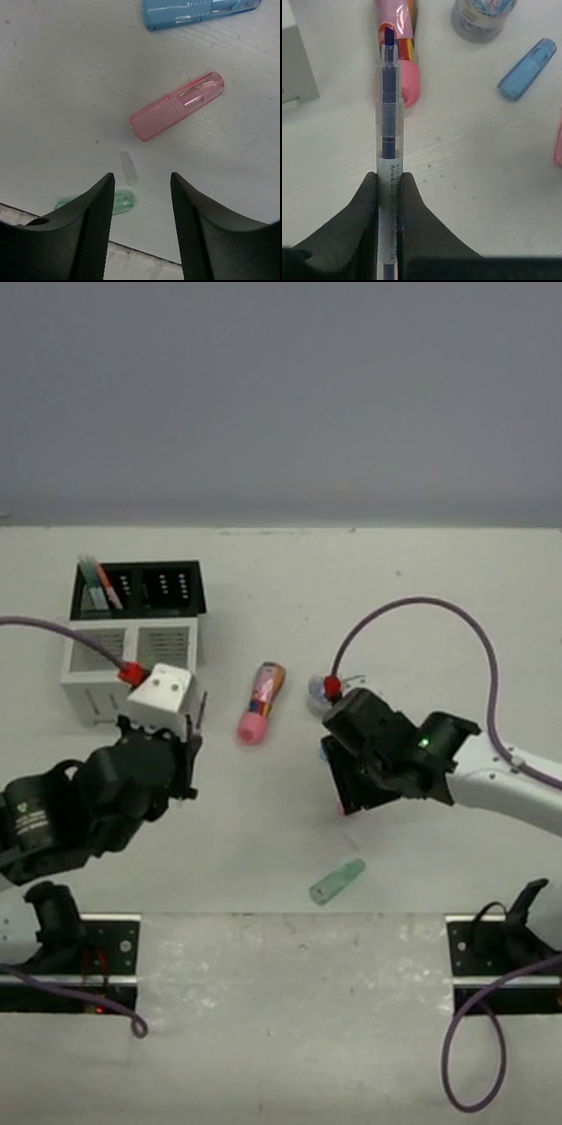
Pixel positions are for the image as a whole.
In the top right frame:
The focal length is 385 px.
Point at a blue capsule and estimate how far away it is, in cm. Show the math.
Location: (527, 70)
Endpoints: (518, 60), (537, 77)
Size in the image = sqrt((537 - 518)^2 + (77 - 60)^2) = 25 px
Actual size ≈ 2.6 cm
Depth = focal length * actual size / size in the image = 385 * 2.6 / 25 = 40.0 cm
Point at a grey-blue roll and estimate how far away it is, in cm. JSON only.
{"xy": [484, 3], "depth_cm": 37.8}
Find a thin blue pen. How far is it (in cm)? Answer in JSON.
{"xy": [388, 110], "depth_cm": 13.1}
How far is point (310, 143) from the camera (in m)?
0.371
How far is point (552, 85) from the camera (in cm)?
41.0
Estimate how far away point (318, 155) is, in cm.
36.8
